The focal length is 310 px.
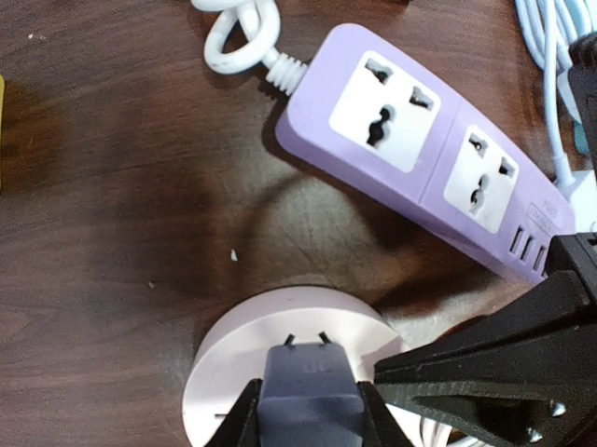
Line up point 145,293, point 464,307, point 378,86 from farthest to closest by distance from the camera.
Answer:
point 464,307
point 145,293
point 378,86

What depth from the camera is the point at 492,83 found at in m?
0.141

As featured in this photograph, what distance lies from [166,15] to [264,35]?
5.5 cm

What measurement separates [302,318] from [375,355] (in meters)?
0.032

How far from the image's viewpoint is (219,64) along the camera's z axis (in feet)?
0.325

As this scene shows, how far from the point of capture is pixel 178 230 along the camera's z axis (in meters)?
0.121

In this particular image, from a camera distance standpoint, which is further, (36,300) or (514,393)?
(36,300)

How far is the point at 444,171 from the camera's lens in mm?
107

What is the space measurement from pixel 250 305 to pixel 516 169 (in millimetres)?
126

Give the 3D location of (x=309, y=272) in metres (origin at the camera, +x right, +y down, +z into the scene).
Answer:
(0.001, 0.017, 0.134)

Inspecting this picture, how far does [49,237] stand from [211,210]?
0.258ft

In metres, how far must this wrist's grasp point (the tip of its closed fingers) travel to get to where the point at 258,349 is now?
0.024

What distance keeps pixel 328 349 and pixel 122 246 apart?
0.092 metres

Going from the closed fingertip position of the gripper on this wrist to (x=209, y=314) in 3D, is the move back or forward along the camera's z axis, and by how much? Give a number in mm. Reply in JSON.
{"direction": "forward", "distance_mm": 34}

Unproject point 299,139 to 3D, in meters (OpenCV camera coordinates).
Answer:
(-0.002, -0.030, 0.099)

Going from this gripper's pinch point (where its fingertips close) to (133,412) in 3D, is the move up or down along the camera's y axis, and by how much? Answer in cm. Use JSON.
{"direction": "down", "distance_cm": 3.8}

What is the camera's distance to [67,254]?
111 mm

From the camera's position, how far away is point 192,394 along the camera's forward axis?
4.13 inches

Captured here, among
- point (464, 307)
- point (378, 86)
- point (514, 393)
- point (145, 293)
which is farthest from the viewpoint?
point (464, 307)

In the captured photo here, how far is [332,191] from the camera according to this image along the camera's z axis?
13.1cm

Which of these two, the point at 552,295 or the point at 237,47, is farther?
the point at 237,47

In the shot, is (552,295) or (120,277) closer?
(552,295)

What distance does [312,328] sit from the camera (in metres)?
0.105

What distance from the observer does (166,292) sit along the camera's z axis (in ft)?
0.402

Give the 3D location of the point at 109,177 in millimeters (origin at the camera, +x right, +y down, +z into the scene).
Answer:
(-82, -23, 112)

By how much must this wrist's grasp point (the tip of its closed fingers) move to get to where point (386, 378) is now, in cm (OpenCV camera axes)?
(2.6, -0.4, 0.3)
